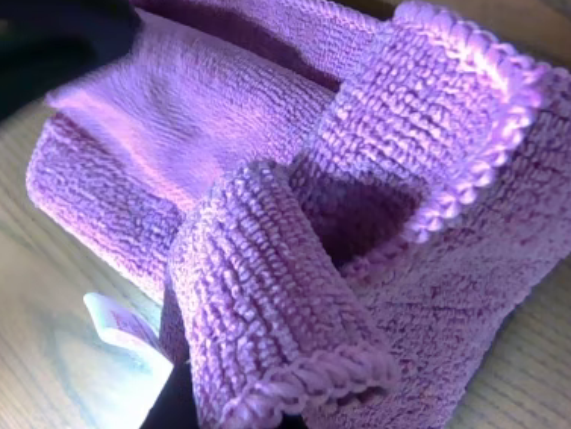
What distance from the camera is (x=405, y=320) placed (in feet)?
0.380

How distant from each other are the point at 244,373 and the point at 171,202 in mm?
130

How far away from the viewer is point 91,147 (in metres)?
0.191

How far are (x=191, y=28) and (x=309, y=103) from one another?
0.055m

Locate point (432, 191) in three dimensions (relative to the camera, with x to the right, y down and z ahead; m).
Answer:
(0.026, -0.004, 0.092)

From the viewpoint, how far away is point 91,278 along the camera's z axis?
9.16 inches

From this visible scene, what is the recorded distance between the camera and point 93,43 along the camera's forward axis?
12.4cm

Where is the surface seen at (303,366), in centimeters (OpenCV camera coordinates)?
(0.2, 1.9, 6.3)

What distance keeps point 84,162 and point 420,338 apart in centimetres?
14.2

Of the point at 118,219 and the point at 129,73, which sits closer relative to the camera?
the point at 129,73

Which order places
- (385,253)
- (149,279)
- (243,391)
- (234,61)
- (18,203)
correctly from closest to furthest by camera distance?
(243,391)
(385,253)
(234,61)
(149,279)
(18,203)

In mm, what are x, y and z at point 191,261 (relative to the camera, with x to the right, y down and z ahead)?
(-16, 8, 81)

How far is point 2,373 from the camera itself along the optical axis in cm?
28.8

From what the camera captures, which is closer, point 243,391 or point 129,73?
point 243,391

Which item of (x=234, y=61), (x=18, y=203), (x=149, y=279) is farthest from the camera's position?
(x=18, y=203)

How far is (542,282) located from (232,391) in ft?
0.389

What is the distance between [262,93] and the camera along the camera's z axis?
155mm

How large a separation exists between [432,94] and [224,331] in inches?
2.25

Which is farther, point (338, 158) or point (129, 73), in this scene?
point (129, 73)

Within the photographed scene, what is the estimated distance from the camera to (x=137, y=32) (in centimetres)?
13.3

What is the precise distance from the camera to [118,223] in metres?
0.188

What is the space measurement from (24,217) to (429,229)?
227mm

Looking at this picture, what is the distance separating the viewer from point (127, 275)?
0.191m
